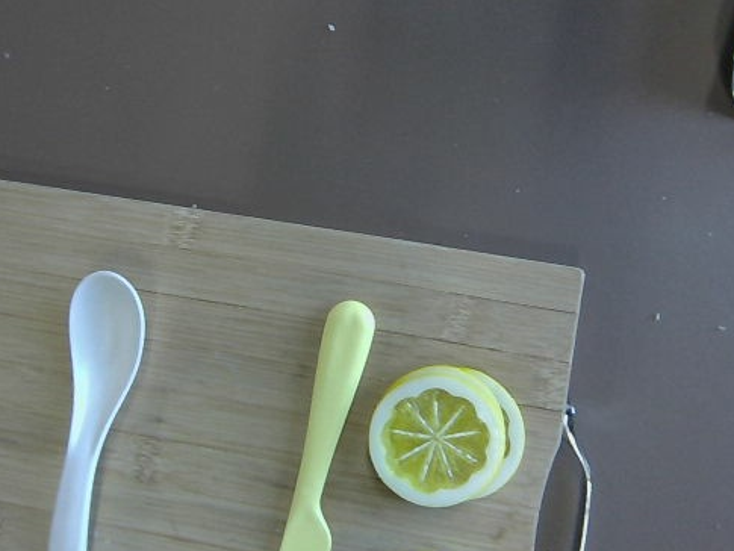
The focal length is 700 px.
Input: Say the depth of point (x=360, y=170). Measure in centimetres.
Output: 33.8 cm
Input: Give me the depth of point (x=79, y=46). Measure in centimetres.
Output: 34.7 cm
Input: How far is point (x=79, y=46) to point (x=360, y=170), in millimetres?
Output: 156 mm
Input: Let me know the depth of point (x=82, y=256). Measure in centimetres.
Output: 33.3 cm
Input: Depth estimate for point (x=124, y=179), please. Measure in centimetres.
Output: 34.7 cm
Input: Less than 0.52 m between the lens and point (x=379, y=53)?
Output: yes
